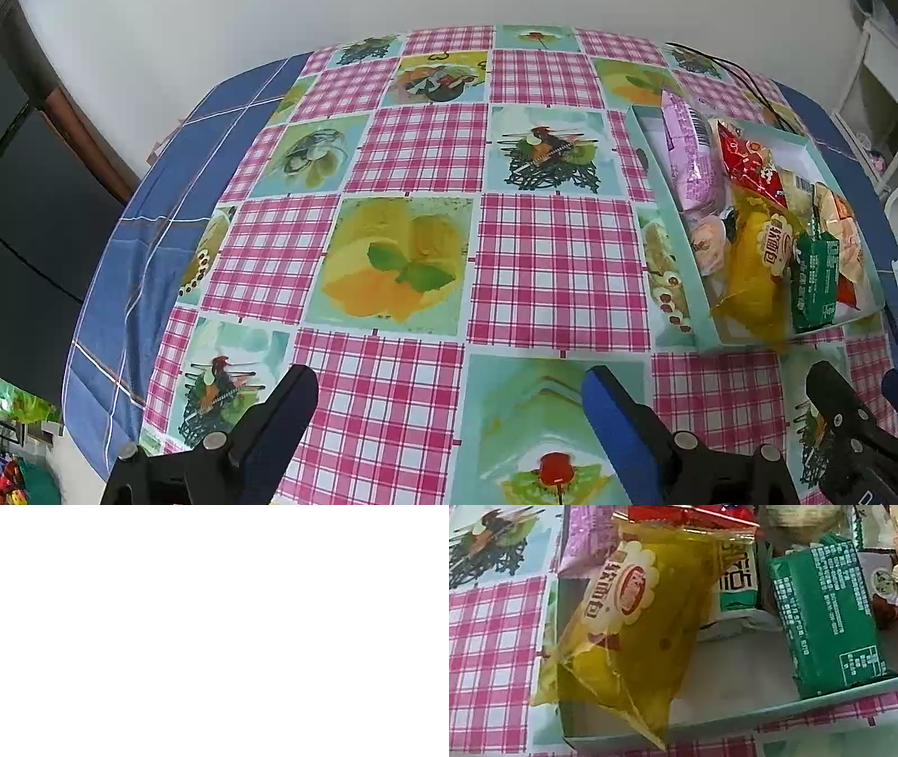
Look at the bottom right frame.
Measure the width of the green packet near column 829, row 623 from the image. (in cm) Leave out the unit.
4.3
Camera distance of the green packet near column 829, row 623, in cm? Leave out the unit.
19.6
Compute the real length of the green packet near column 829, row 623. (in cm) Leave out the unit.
7.0
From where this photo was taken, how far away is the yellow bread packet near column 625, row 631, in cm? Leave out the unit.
16.6
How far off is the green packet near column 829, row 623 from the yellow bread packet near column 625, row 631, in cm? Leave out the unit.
9.3
